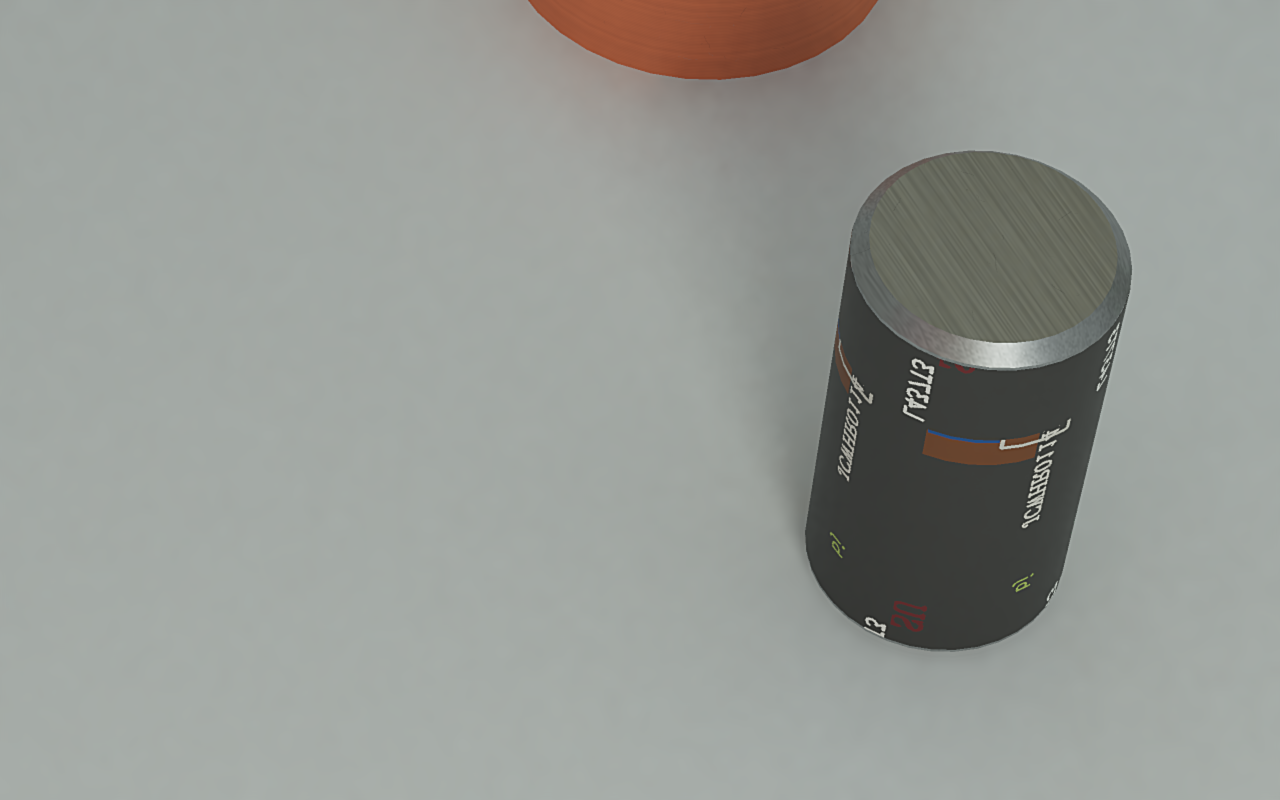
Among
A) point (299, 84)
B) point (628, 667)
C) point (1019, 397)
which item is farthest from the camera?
point (299, 84)

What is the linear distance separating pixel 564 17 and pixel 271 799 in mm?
264

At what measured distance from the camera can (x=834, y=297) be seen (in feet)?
3.675

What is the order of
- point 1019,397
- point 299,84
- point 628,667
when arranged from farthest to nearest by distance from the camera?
point 299,84
point 628,667
point 1019,397

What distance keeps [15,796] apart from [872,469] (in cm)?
22.0

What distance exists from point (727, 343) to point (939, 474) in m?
0.131

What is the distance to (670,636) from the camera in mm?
1049

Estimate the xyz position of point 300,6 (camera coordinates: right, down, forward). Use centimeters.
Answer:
(-9.5, -11.0, 117.4)

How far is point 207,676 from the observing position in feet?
3.390

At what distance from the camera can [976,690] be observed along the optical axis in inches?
41.13

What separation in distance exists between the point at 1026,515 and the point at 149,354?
241mm

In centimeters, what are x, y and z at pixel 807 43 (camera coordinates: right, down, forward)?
(4.7, -9.9, 116.7)

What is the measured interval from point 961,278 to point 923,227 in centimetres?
1.7

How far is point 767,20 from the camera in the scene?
1.151 m

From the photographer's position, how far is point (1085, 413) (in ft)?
3.244

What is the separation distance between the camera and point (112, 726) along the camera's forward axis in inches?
40.26

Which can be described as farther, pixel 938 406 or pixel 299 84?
pixel 299 84

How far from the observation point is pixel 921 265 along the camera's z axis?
969mm

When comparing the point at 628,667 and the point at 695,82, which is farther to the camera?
the point at 695,82

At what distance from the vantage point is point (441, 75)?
3.808 feet

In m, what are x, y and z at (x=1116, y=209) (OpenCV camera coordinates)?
(0.130, -0.052, 1.146)

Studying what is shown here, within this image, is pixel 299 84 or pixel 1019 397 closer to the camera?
pixel 1019 397

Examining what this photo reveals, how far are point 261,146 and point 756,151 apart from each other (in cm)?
13.5
